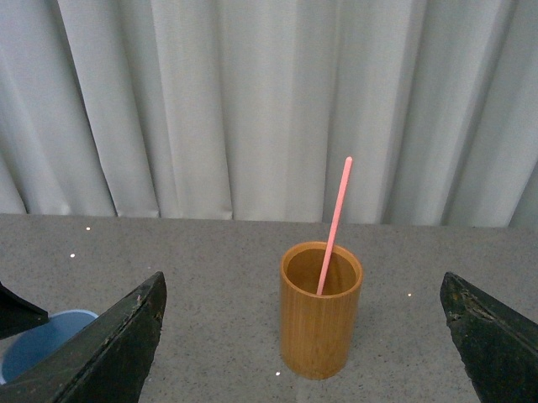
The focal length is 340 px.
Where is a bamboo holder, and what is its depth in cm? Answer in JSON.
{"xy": [319, 327], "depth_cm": 31.9}
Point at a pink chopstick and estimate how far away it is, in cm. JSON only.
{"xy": [334, 227], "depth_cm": 35.1}
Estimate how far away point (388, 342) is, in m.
0.407
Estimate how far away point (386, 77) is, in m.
0.502
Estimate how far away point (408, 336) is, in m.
0.414
